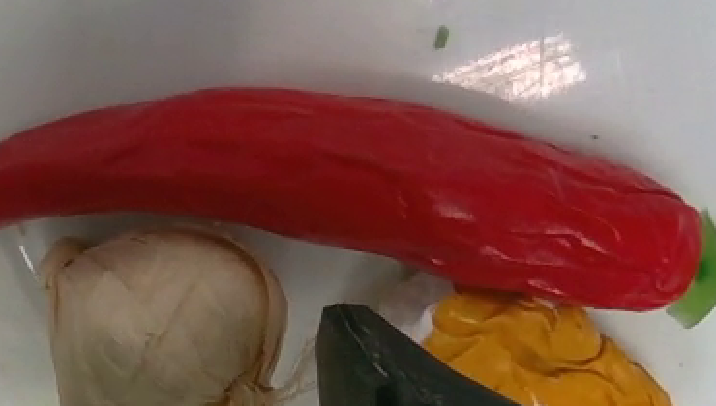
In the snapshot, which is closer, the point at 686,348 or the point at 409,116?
the point at 409,116

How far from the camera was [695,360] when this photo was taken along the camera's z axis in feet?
0.648

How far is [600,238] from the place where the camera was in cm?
15.4

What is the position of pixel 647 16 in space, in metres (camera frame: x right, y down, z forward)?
(0.051, -0.034, 0.164)

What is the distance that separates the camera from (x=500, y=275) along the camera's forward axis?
0.154 m

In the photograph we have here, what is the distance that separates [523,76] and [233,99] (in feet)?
0.182

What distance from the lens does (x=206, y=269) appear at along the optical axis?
0.146 m

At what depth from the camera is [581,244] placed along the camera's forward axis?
153mm

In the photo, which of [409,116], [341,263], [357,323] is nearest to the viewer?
[357,323]

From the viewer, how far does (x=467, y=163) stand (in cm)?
15.0

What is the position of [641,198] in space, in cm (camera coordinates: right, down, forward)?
(4.8, -0.1, 15.8)

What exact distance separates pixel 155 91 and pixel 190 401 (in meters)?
0.060

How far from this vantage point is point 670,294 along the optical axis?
161 mm

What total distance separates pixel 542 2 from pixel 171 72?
2.73 inches

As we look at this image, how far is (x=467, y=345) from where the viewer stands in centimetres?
16.6

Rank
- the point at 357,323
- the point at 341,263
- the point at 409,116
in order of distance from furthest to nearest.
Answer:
the point at 341,263
the point at 409,116
the point at 357,323

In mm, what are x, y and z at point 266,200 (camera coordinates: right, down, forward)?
(-16, 0, 147)

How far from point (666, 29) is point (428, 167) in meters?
0.054

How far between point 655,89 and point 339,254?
0.221 feet

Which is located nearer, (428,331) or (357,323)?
(357,323)

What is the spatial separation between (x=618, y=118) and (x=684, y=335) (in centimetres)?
5.4

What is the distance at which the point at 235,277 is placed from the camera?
147mm

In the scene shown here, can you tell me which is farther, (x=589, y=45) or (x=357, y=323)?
(x=589, y=45)
